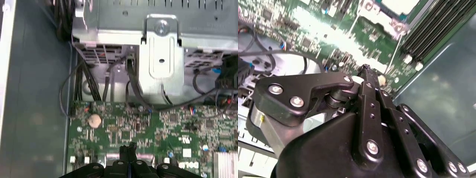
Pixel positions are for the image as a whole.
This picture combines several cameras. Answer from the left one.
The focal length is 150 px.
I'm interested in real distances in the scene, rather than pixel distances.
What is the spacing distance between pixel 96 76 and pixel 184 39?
0.492 ft

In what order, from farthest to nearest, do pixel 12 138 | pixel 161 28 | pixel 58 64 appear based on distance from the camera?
pixel 58 64, pixel 161 28, pixel 12 138

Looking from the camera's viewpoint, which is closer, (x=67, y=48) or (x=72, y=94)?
(x=67, y=48)

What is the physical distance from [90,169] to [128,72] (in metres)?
0.108

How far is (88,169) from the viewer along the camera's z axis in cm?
10.0

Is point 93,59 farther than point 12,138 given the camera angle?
Yes

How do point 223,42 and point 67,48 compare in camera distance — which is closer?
point 223,42

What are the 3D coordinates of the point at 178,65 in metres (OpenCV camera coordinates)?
(0.063, -0.027, 0.157)

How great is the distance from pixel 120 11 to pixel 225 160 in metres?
0.258

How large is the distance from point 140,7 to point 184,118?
17.4cm

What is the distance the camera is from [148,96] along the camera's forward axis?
250mm

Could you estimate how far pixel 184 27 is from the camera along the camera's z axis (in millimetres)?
160

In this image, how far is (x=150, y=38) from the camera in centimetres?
15.9

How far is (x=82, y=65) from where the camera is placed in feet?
0.794

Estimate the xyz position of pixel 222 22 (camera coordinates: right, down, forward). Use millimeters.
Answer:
(115, -76, 161)

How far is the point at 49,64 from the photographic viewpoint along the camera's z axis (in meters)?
0.162

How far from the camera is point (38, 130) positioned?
145 millimetres

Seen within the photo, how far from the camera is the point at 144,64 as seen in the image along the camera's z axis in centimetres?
15.7

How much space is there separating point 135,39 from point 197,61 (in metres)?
0.109

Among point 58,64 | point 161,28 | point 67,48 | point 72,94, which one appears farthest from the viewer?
point 72,94

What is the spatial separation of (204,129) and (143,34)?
0.182 m

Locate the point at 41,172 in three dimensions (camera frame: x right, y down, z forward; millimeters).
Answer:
(-82, 86, 154)

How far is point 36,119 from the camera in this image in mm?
141
